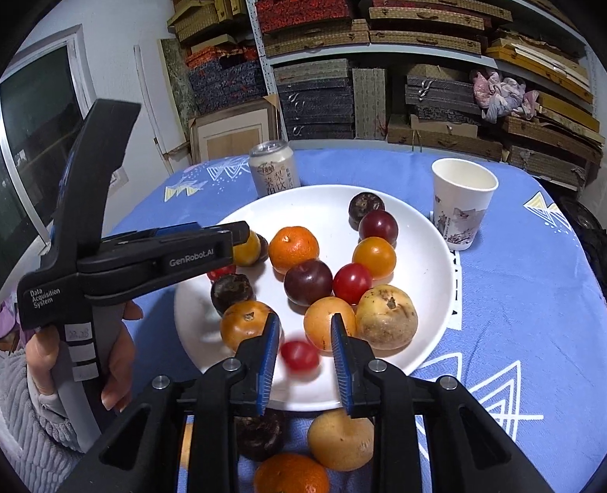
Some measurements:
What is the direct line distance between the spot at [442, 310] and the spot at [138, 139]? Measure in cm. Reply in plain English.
Around 155.5 centimeters, point to point.
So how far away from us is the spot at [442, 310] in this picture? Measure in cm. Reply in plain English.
That's 14.5 centimeters.
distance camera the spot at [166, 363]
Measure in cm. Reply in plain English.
Depth: 17.9 centimeters.
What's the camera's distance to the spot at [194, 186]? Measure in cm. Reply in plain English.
Looks like 47.9 centimeters.
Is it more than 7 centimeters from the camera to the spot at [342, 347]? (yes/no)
yes
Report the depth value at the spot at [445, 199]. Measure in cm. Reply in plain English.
Estimated at 19.7 centimeters.
